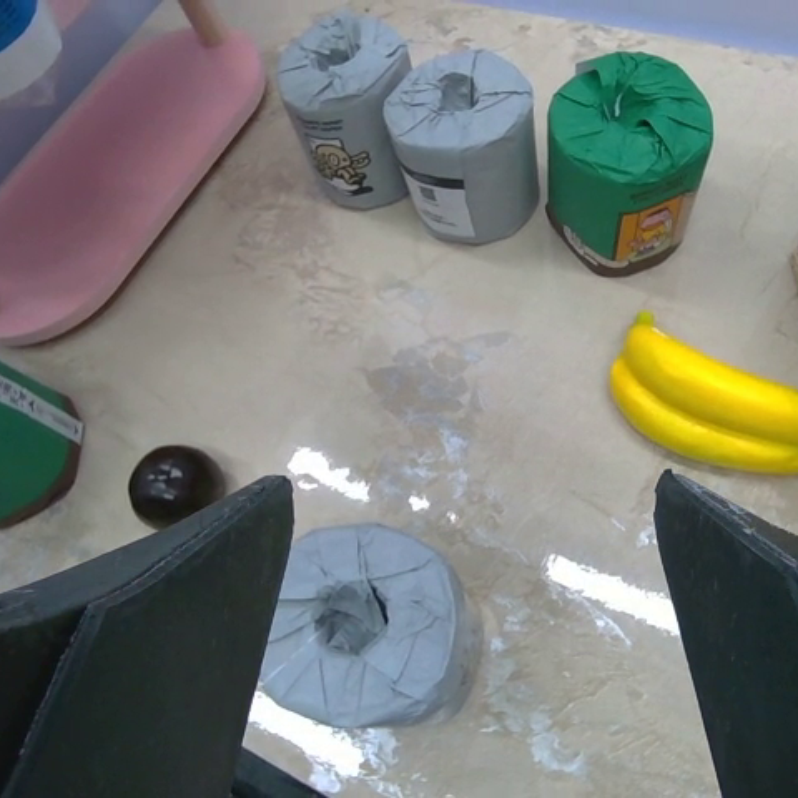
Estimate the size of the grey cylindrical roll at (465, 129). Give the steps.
True size ≈ 14.2 cm
Endpoints: (444, 55), (497, 239)
Apparent size = √((497 - 444)² + (239 - 55)²) = 191 px
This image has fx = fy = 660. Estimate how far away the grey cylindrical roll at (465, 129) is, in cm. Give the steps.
Distance = focal length · true size / apparent size = 660 · 14.2 / 191 = 49.1 cm
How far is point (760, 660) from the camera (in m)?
0.09
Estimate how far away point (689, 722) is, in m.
0.39
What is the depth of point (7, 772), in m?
0.06
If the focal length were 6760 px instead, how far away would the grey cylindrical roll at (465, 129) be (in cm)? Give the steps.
Distance = focal length · true size / apparent size = 6760 · 14.2 / 191 = 502.6 cm
